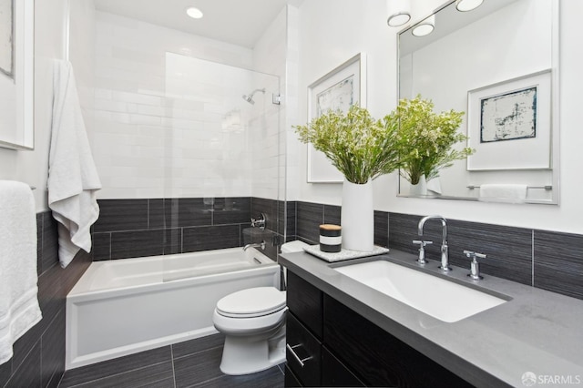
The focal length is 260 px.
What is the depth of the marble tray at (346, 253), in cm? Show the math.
Endpoints: (304, 251), (388, 252)
Actual size ≈ 39.5 cm
Size in pixels = √((388 − 304)² + (252 − 251)²) = 84 px
Depth = focal length × actual size ÷ size in pixels = 260 × 39.5 ÷ 84 = 122.3 cm
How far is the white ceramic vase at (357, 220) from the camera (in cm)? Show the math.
Endpoints: (358, 183), (358, 251)
Actual size ≈ 32.6 cm
Size in pixels = 251 − 183 = 68 px
Depth = focal length × actual size ÷ size in pixels = 260 × 32.6 ÷ 68 = 124.6 cm
